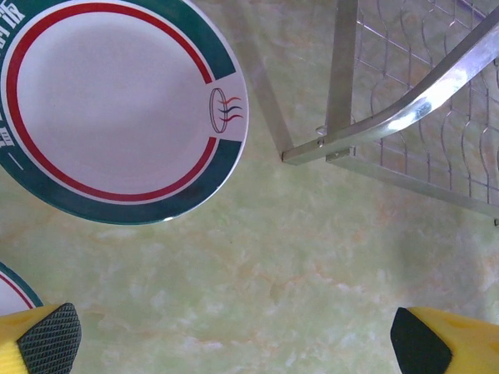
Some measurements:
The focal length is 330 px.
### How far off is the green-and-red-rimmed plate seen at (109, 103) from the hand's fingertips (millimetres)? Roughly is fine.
216 mm.

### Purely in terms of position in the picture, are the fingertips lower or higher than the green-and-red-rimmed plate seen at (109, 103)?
Lower.

